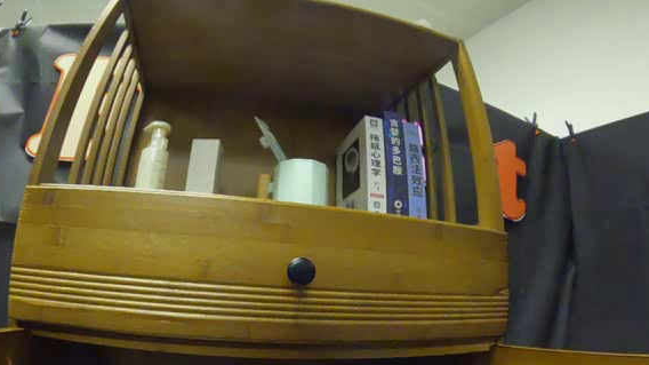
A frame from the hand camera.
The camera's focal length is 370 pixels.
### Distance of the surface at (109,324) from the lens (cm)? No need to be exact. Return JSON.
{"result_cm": 23}

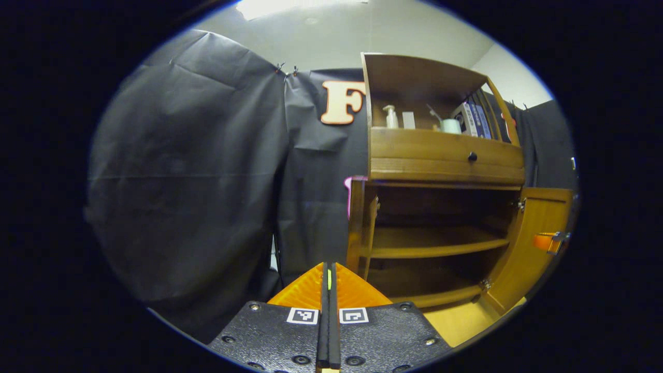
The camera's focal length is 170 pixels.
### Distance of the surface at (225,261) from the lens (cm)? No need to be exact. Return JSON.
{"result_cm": 38}

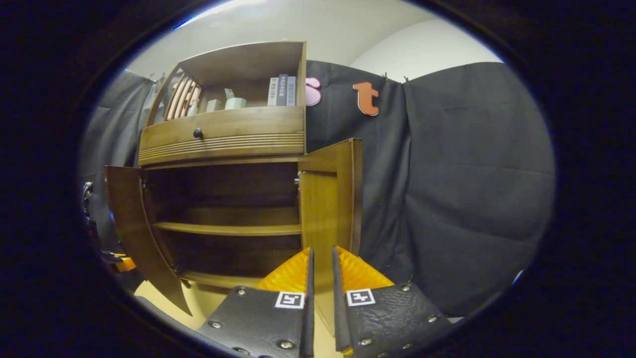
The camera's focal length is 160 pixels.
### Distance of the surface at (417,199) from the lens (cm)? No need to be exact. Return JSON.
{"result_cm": 77}

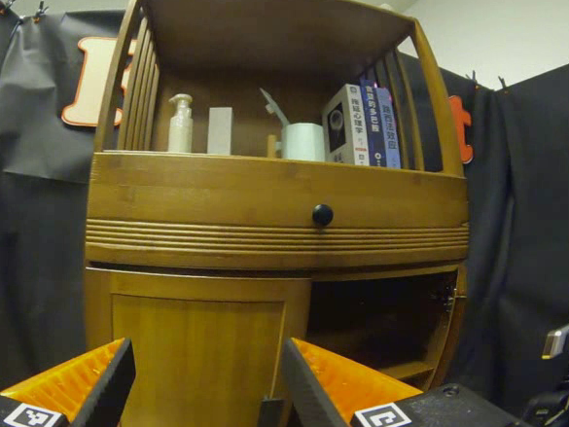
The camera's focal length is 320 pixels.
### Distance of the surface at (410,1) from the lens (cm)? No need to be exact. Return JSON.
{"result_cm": 147}

